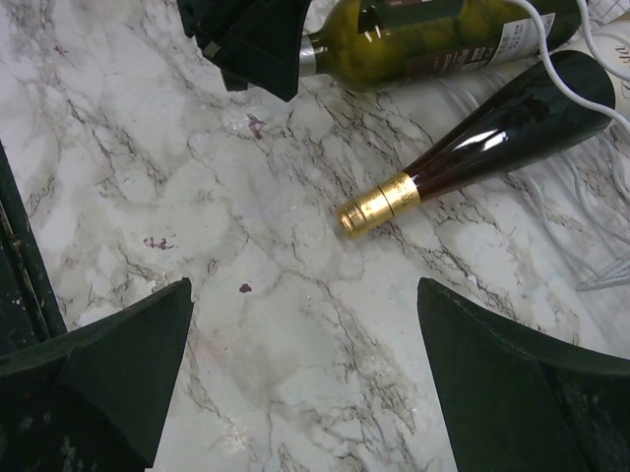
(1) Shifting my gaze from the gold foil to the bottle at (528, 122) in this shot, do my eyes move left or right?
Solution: right
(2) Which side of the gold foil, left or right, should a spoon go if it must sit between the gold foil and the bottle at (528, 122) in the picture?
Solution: right
